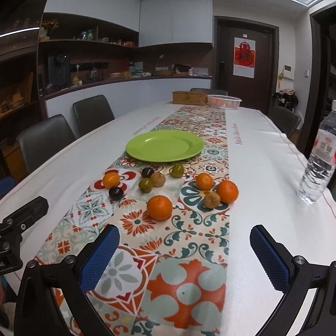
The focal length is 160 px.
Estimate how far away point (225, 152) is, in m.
0.444
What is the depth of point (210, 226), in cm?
23.4
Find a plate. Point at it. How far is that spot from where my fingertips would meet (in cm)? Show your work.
Where the fingertips would meet: at (186, 221), depth ~ 12.9 cm
Plate: at (164, 145), depth ~ 45.6 cm
Forward = object depth - fingertip depth = 45.6 - 12.9 = 32.7 cm
Right of the fingertips ~ -6.0 cm
Down from the fingertips ~ -13.0 cm
Straight-line distance = sqrt(forward**2 + right**2 + down**2) = sqrt(32.7**2 + (-6.0)**2 + (-13.0)**2) = 35.7 cm
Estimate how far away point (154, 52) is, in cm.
181.5
